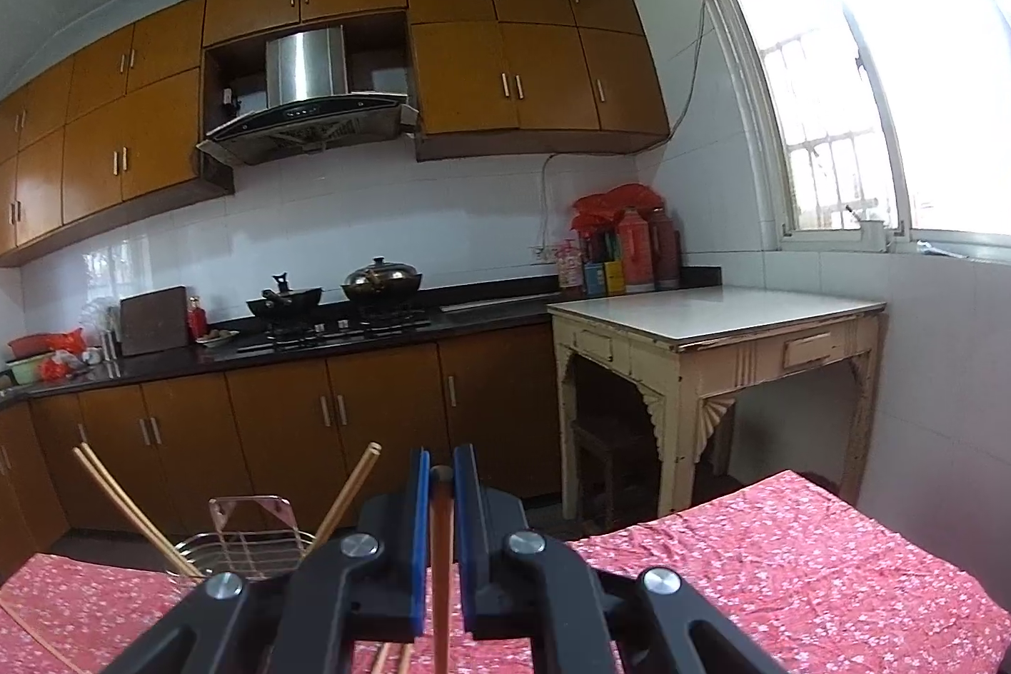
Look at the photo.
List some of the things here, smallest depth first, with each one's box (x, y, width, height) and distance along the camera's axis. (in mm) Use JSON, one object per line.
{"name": "wooden chopstick", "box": [73, 442, 130, 136], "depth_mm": 269}
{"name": "white wooden table", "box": [550, 287, 335, 231], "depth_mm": 659}
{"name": "wooden stool", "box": [572, 416, 84, 115], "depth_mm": 1050}
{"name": "silver range hood", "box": [197, 26, 220, 141], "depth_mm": 1337}
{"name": "gas stove", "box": [236, 305, 195, 49], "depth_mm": 1560}
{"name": "red thermos bottle", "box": [617, 208, 38, 85], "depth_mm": 1580}
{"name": "red thermos bottle", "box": [648, 208, 32, 82], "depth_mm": 1617}
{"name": "red plastic bag", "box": [573, 183, 91, 41], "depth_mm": 1732}
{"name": "dark cutting board", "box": [120, 286, 71, 70], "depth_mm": 1740}

